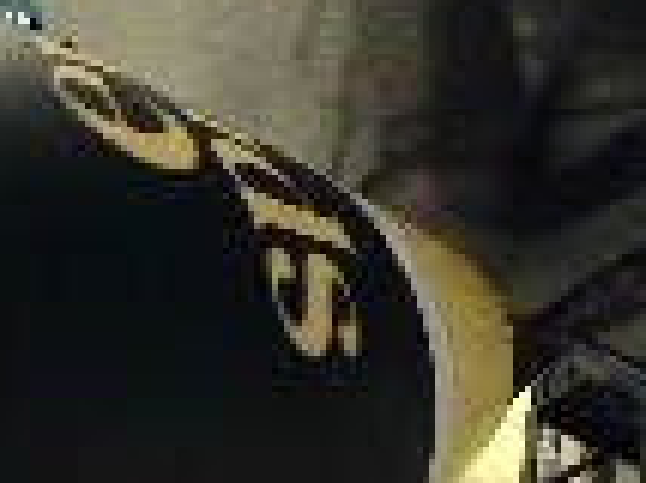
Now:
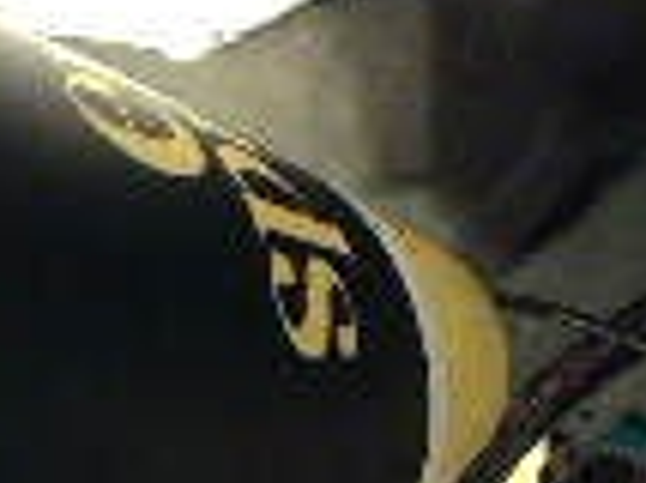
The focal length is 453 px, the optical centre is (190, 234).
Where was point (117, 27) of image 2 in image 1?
out of view
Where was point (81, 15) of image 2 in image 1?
out of view
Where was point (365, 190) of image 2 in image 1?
[344, 40]
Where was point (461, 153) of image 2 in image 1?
out of view
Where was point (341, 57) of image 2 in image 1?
out of view
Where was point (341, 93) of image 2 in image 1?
out of view
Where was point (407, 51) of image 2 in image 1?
out of view
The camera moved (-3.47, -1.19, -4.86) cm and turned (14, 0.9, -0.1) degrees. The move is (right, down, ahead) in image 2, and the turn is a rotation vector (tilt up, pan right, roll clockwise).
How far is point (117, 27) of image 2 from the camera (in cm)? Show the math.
In image 1: out of view, so can't triangulate
Depth ≈ 23.9 cm
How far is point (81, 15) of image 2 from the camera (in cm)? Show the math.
In image 1: out of view, so can't triangulate
Depth ≈ 24.7 cm
